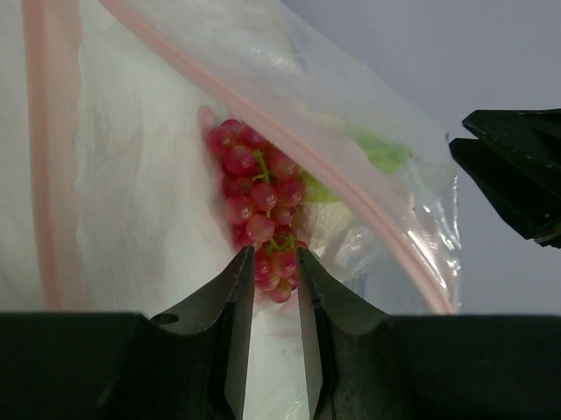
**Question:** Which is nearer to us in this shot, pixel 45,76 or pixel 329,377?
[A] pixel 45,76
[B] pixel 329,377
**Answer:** [B] pixel 329,377

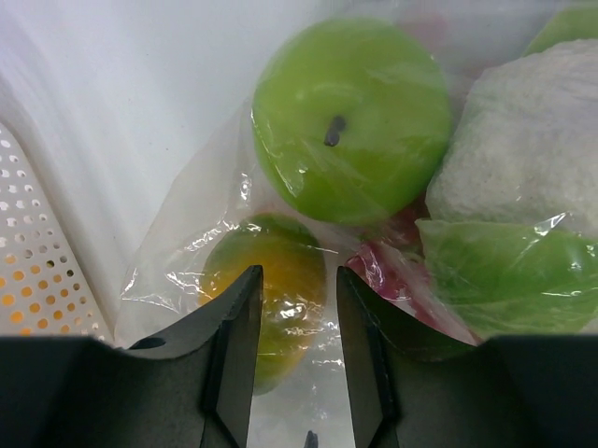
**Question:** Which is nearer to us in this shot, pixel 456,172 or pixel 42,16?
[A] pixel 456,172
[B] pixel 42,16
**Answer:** [A] pixel 456,172

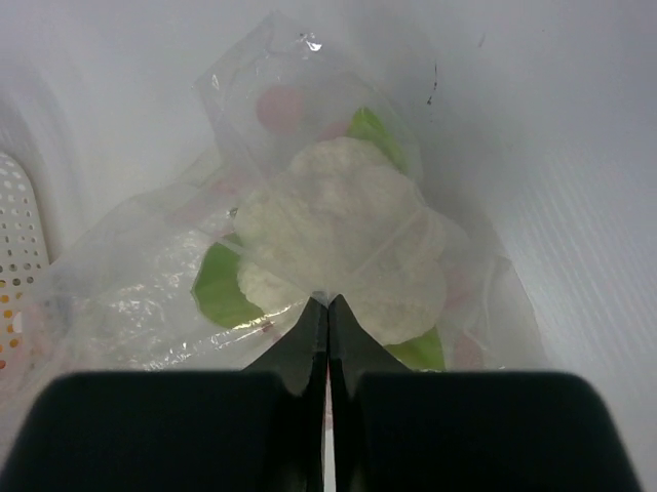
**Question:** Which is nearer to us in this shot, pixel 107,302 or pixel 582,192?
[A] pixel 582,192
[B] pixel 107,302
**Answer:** [A] pixel 582,192

